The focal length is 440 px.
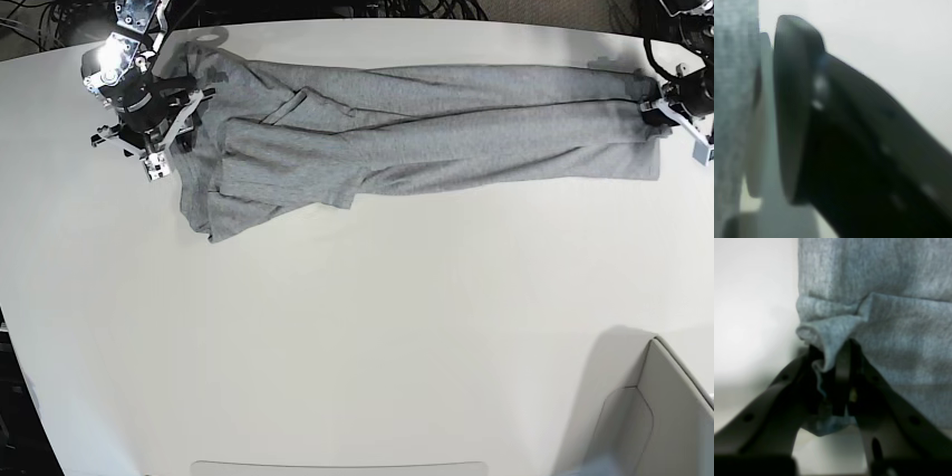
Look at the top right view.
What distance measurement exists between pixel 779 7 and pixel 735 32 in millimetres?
19

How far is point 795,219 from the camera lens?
135 millimetres

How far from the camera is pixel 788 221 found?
134 mm

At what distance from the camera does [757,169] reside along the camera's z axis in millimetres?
122

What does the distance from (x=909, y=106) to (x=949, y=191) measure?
85 mm

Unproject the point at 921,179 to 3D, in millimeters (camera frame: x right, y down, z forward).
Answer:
(11, 8, 62)

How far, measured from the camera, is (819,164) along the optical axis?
85 mm

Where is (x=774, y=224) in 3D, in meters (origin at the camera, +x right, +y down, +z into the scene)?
(-0.018, 0.031, 0.133)

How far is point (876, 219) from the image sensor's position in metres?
0.071

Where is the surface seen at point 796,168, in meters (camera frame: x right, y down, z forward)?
(-0.008, 0.010, 0.090)

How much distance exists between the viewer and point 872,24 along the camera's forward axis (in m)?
0.134

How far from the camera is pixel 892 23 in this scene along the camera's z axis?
13.7cm

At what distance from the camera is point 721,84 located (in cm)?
11.0

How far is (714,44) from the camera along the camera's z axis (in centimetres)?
10.7
